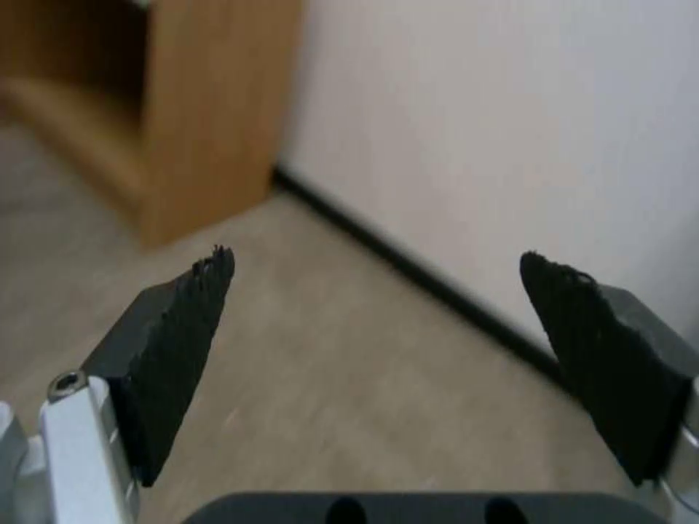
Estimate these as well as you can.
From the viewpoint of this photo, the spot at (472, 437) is 52.7 centimeters away.
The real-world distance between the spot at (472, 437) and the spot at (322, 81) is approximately 60.8 centimeters.
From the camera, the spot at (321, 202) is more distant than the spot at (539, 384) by 18.9 centimeters.
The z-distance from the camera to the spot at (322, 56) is 78.0 centimeters.
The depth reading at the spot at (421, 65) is 70.6 centimeters.
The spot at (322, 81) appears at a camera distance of 79.3 centimeters.
